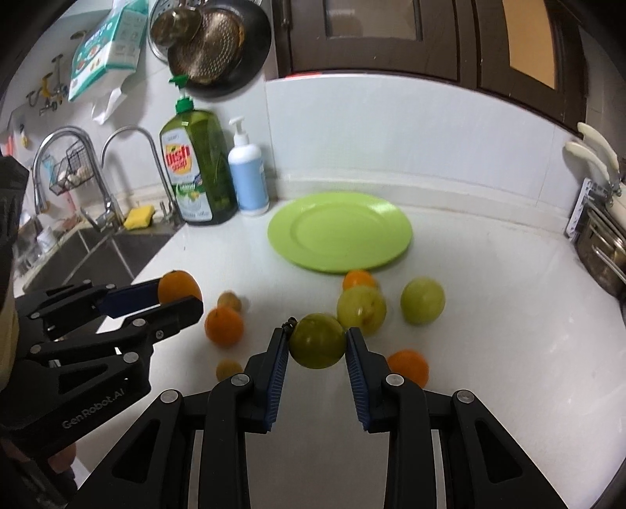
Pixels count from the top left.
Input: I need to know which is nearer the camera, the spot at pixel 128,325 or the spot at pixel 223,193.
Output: the spot at pixel 128,325
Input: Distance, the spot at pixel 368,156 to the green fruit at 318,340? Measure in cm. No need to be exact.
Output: roughly 40cm
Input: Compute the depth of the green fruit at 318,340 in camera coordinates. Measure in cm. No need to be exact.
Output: roughly 11cm
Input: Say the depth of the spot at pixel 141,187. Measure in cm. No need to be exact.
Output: roughly 55cm
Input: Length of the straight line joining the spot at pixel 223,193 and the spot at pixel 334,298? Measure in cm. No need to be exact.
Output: roughly 29cm
